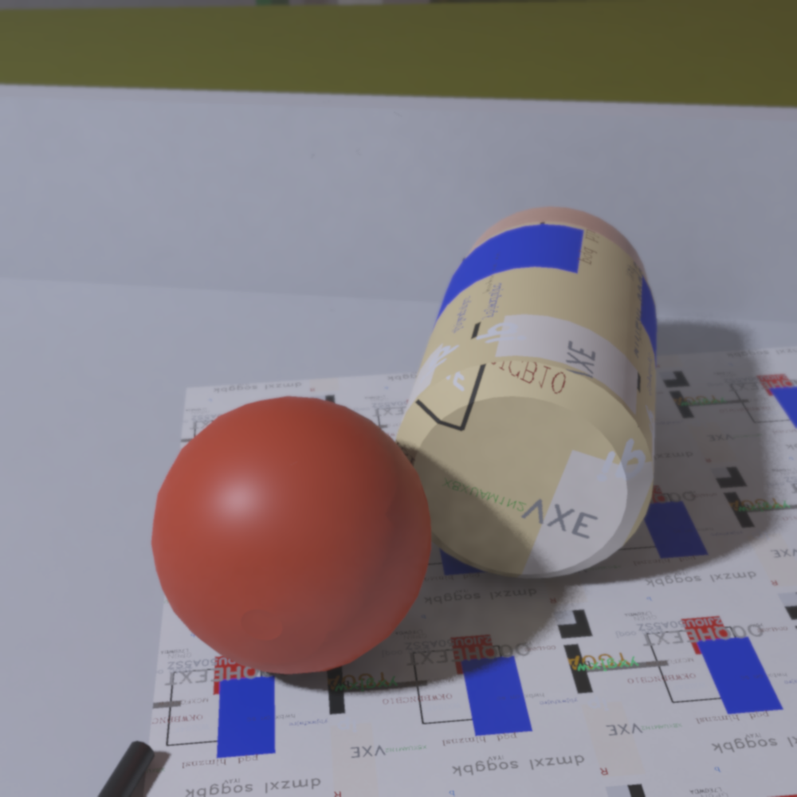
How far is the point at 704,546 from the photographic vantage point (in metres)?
0.340

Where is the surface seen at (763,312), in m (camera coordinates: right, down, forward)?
(0.127, -0.030, 0.448)

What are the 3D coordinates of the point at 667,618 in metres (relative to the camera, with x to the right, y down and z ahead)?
(0.066, 0.054, 0.316)

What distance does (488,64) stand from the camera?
29.06 inches

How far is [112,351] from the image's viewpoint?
444 mm

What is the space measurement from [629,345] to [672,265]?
0.421 feet

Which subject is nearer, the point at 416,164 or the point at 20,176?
the point at 416,164

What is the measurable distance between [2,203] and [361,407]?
0.173 m

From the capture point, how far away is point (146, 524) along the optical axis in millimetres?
356

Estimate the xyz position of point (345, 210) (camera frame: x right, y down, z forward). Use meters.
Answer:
(-0.019, -0.067, 0.457)

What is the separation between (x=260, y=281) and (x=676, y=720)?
0.823 feet

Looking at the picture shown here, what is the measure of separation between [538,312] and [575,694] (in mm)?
93

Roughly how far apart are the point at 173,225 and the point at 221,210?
2.0 cm

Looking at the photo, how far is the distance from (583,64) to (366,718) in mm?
529

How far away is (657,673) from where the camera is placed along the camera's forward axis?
0.981ft

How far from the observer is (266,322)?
1.507ft

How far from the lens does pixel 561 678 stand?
0.299m

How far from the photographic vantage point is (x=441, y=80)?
714 millimetres

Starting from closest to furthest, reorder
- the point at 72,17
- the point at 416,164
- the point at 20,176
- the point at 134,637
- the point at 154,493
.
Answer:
the point at 134,637 < the point at 154,493 < the point at 416,164 < the point at 20,176 < the point at 72,17

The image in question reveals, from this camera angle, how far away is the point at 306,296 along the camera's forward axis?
0.477 m

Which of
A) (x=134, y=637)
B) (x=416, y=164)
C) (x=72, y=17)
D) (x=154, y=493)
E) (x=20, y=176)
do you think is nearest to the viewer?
(x=134, y=637)

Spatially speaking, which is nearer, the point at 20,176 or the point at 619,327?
the point at 619,327

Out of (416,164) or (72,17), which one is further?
(72,17)
